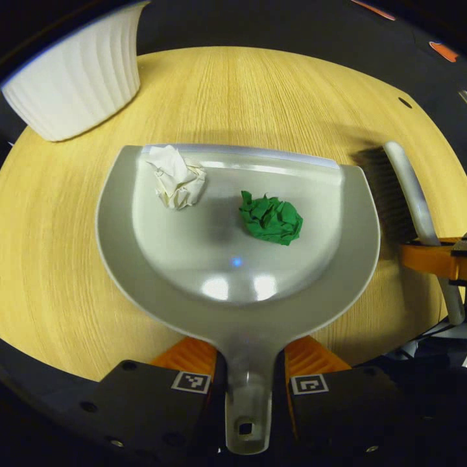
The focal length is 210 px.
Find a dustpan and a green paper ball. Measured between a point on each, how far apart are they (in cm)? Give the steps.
Dustpan: pixel (235, 259), depth ≈ 15.1 cm
Green paper ball: pixel (272, 218), depth ≈ 14.8 cm
Offset across the image ≈ 4.3 cm
Depth offset = 15.1 - 14.8 = 0.3 cm
Total distance = √(offset across the image² + depth offset²) = √(4.3² + 0.3²) = 4.3 cm
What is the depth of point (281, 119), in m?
0.22
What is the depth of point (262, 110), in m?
0.22
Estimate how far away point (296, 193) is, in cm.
16.4
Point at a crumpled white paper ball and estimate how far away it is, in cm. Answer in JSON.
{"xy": [176, 182], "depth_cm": 14.2}
